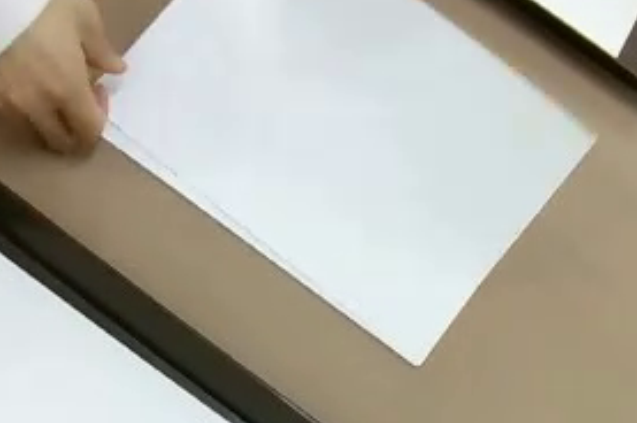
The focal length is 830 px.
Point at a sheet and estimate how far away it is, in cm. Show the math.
Location: (300, 95)
Opposite edges: (173, 1), (504, 249)
Size in the image = sqrt((504 - 173)^2 + (249 - 1)^2) = 414 px
True size ≈ 31.2 cm
Distance = focal length * true size / size in the image = 830 * 31.2 / 414 = 62.6 cm
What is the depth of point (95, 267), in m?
0.491
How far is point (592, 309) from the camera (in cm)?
57.0
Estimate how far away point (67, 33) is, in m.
0.478
